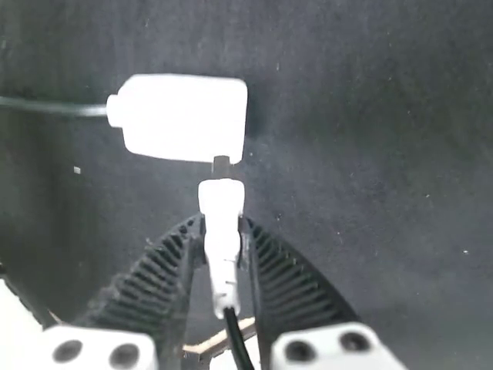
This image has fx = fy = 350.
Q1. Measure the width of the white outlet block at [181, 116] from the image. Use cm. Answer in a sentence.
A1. The span of the white outlet block at [181, 116] from edge to edge is 3.5 cm.

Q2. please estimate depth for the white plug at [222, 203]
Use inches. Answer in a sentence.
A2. From where the picture was taken, the white plug at [222, 203] is about 4.8 in away.

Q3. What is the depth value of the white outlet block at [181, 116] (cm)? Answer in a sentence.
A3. In this image, the depth of the white outlet block at [181, 116] is roughly 13.8 cm.

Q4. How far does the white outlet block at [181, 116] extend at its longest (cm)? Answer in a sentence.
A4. The real-world length of the white outlet block at [181, 116] comes to approximately 5.8 cm.

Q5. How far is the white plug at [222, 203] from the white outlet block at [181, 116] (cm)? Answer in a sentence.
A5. Measured point to point, the white plug at [222, 203] and the white outlet block at [181, 116] are 4.1 cm apart.

